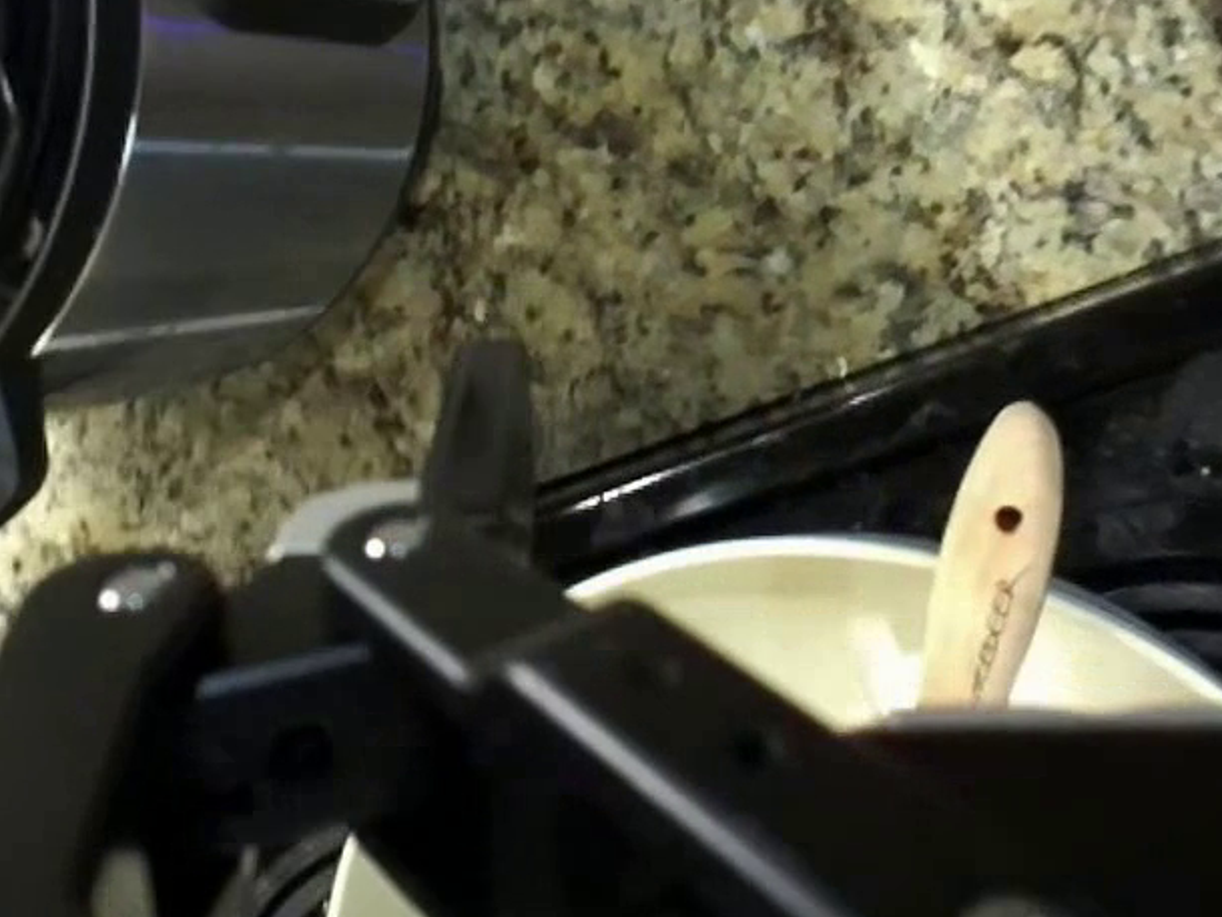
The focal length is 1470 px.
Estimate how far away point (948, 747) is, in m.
0.094
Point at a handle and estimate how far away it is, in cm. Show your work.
Position in the image: (1006, 516)
Opposite edges: (939, 548), (1052, 569)
Span in pixels = √((1052 - 939)² + (569 - 548)²) = 115 px
True span ≈ 2.3 cm
Distance from the camera = focal length × true span / span in pixels = 1470 × 2.3 / 115 = 29.4 cm
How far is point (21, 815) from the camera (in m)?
0.085
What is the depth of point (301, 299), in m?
0.444
